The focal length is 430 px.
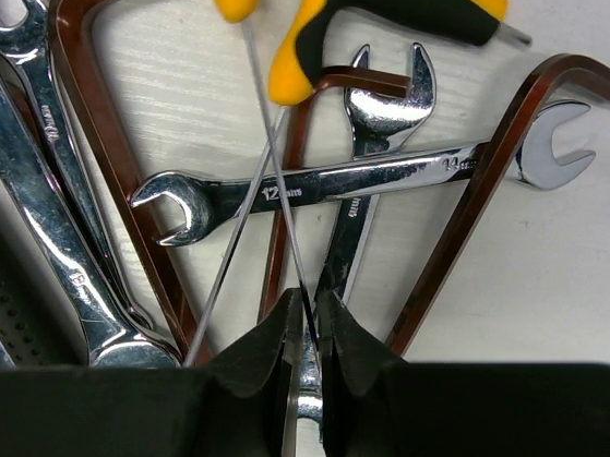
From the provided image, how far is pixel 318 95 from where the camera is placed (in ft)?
0.438

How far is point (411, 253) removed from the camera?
0.154 meters

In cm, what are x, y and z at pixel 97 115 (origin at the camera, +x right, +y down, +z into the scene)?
(-6.1, -3.3, 12.7)

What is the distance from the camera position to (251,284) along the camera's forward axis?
155 millimetres

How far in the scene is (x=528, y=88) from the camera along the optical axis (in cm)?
12.6

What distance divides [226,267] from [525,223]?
10.8 cm

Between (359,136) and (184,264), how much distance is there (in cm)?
7.4

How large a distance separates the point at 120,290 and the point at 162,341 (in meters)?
0.024

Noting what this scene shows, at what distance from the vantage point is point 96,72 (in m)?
0.125

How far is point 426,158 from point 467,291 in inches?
2.23

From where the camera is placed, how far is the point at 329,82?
12.9 cm

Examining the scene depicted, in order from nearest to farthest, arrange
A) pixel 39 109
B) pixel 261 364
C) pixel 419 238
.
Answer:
pixel 261 364, pixel 39 109, pixel 419 238

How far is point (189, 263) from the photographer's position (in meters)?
0.151

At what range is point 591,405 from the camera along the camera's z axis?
31mm

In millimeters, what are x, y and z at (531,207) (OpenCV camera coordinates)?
(81, -7, 151)

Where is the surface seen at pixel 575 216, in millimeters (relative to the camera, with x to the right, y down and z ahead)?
(98, -4, 153)

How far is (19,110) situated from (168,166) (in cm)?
4.5

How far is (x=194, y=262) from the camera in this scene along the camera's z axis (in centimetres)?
15.1

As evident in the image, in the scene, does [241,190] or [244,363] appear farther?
[241,190]

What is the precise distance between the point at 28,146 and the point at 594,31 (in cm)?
17.7

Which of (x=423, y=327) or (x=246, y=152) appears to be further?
(x=423, y=327)

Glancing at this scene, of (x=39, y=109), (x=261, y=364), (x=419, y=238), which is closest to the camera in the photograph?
(x=261, y=364)

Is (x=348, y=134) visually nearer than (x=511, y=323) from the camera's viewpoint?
Yes
